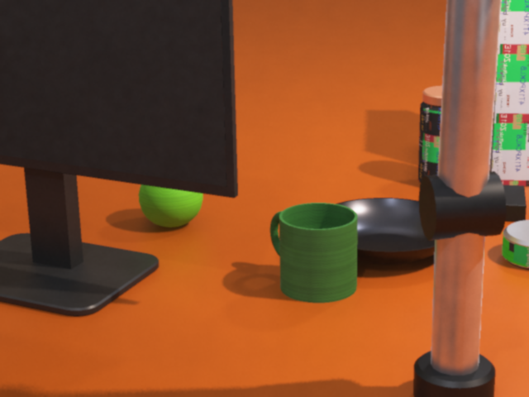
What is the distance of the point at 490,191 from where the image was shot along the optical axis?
37.21 inches

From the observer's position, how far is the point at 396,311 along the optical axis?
47.53 inches

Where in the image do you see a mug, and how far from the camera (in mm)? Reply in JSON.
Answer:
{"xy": [316, 251], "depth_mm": 1210}

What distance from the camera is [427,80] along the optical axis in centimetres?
218.4

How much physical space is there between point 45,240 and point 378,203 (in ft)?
1.400

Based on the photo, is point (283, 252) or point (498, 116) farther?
point (498, 116)

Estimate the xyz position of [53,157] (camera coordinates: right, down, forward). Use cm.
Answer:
(-23.6, -4.6, 125.3)

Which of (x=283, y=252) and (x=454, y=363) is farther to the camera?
(x=283, y=252)

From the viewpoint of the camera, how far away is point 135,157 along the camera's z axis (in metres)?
1.205

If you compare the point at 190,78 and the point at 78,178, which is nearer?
the point at 190,78

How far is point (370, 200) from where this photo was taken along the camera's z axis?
4.729ft

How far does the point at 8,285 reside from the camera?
49.84 inches

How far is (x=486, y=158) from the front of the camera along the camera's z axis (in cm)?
93.6

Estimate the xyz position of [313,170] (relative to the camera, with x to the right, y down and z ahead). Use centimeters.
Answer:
(7.3, -4.1, 166.8)

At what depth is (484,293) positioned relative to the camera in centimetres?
124.7

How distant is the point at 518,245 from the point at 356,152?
49.1cm

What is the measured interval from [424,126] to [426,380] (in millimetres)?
620

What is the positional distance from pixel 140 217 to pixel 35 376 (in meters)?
0.438
